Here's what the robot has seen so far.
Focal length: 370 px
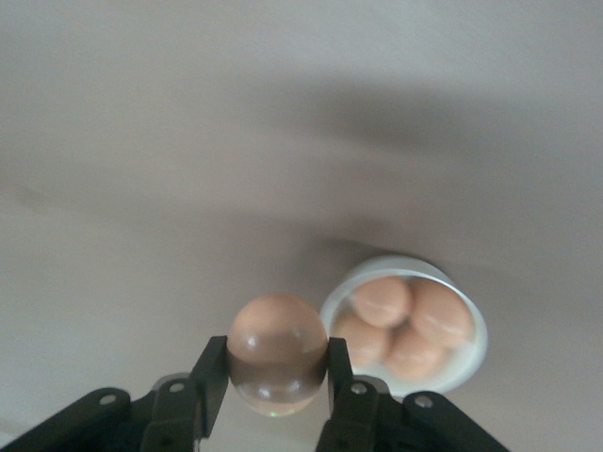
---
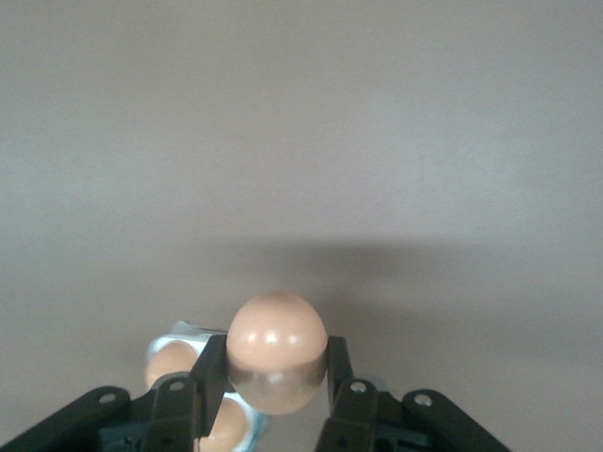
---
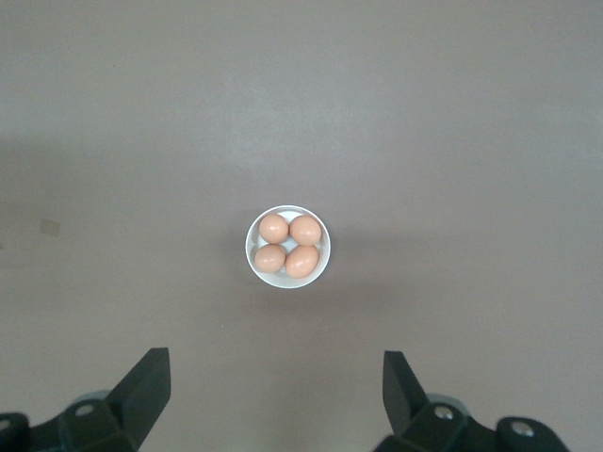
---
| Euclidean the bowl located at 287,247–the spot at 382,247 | 14.6cm |
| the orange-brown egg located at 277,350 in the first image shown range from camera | 13.2cm |
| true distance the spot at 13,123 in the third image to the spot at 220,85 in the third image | 31.0cm |
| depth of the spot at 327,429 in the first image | 9.1cm |
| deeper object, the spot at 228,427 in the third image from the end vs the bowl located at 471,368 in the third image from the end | the spot at 228,427 in the third image from the end |
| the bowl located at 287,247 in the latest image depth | 53.8cm |
